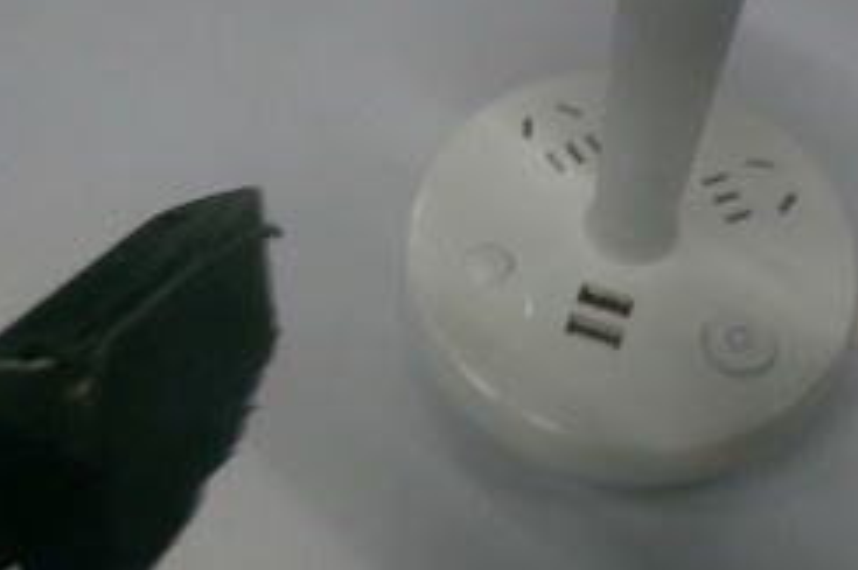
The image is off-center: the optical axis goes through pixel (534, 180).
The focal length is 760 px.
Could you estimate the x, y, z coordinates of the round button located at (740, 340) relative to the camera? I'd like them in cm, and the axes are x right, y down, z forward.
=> (4.8, 3.7, 17.7)
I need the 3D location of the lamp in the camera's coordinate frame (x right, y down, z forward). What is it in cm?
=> (2.4, 1.9, 18.8)
